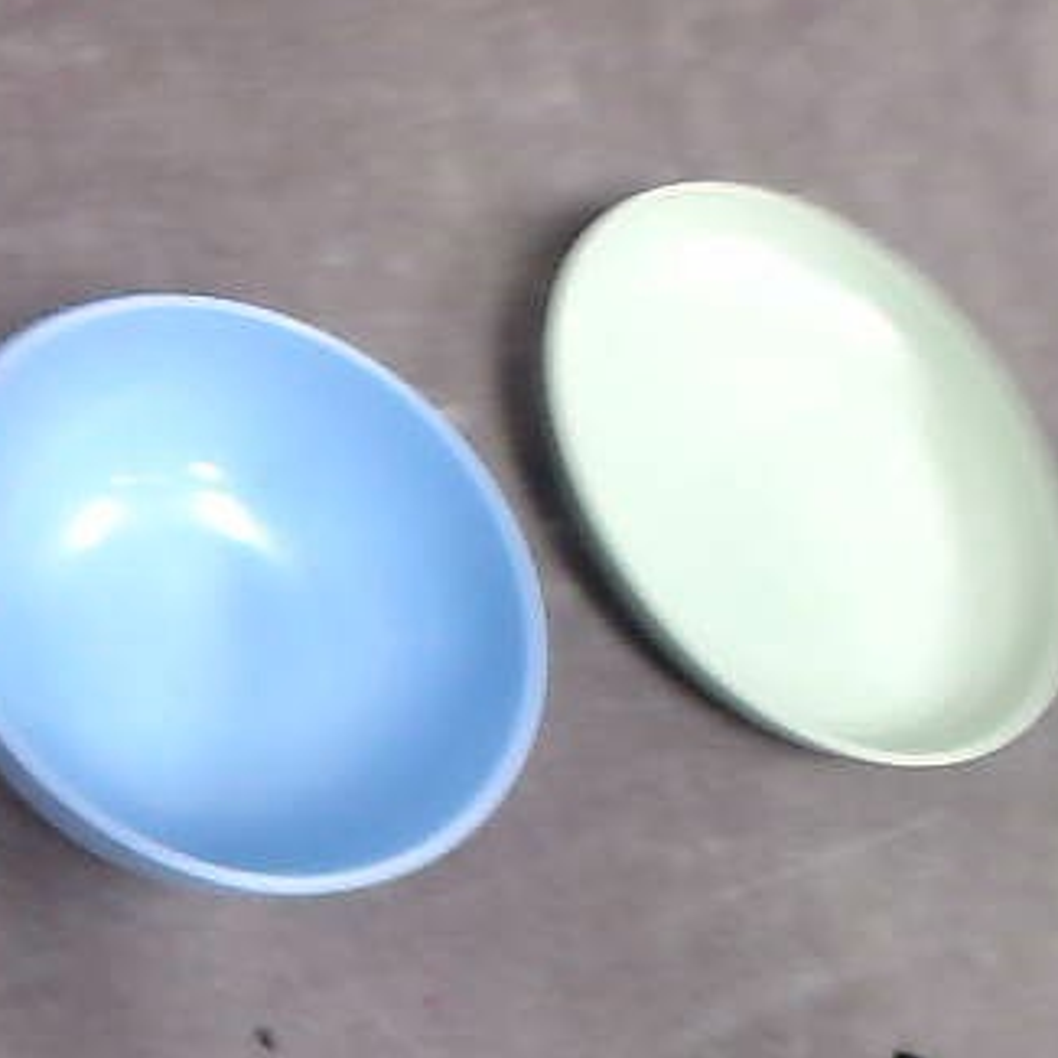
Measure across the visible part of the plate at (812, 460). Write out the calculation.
Actual span ≈ 20.1 cm
Opposite edges: (623, 203), (987, 750)
Span in pixels = √((987 − 623)² + (750 − 203)²) = 657 px
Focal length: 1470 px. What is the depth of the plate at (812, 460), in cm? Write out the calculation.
Distance from the camera = focal length × actual span ÷ span in pixels = 1470 × 20.1 ÷ 657 = 45.0 cm
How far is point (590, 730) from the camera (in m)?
0.410
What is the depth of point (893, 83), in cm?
60.1
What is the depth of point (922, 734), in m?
0.456
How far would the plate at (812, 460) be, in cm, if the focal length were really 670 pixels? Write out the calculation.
Distance from the camera = focal length × actual span ÷ span in pixels = 670 × 20.1 ÷ 657 = 20.5 cm
